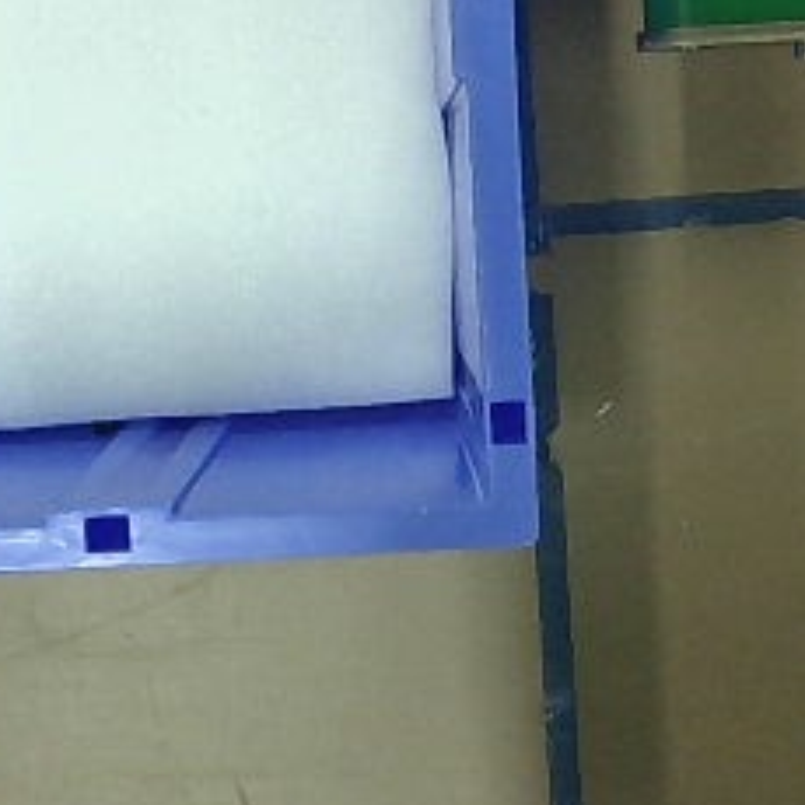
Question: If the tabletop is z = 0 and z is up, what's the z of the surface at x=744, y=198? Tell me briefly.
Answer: The surface at x=744, y=198 is 0.0 in above the tabletop.

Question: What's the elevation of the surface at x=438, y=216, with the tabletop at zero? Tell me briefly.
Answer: The surface at x=438, y=216 is 1.4 in above the tabletop.

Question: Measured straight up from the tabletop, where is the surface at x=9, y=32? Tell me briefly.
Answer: Measured up from the tabletop, the surface at x=9, y=32 is at 1.5 in.

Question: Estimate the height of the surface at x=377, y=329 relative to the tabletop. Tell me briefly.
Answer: The surface at x=377, y=329 is 1.4 in above the tabletop.

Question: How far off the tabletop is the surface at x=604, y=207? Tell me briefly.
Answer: Measured up from the tabletop, the surface at x=604, y=207 is at 0.0 in.

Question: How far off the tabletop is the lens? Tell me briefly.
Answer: The camera is 20.3 in above the tabletop.

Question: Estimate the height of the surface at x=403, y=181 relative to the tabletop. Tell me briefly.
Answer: Relative to the tabletop, the height of the surface at x=403, y=181 is 1.4 in.

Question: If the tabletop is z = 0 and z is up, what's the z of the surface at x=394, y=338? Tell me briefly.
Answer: Relative to the tabletop, the height of the surface at x=394, y=338 is 1.4 in.

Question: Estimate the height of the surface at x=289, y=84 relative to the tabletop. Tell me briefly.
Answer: Relative to the tabletop, the height of the surface at x=289, y=84 is 1.4 in.

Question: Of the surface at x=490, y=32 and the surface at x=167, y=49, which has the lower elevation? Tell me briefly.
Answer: The one that's lower is the surface at x=167, y=49.

